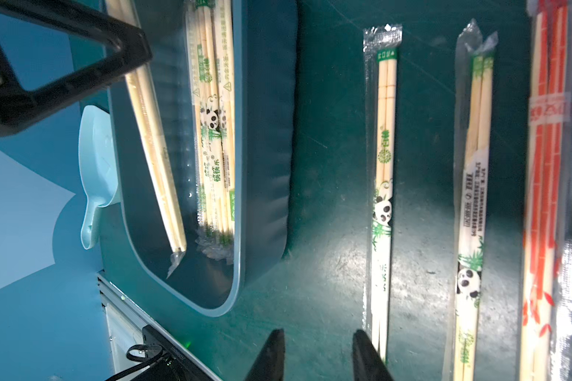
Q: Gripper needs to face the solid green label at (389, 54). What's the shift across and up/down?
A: 44 millimeters right / 100 millimeters up
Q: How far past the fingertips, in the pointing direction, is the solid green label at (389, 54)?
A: 104 millimeters
